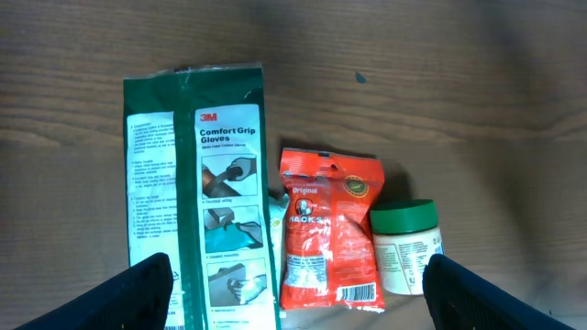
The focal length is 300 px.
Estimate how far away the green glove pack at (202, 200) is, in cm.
28.1
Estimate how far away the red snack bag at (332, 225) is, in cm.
30.4
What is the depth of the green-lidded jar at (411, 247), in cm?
28.7
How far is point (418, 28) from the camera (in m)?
0.375
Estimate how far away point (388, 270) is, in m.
0.287
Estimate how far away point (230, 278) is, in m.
0.262
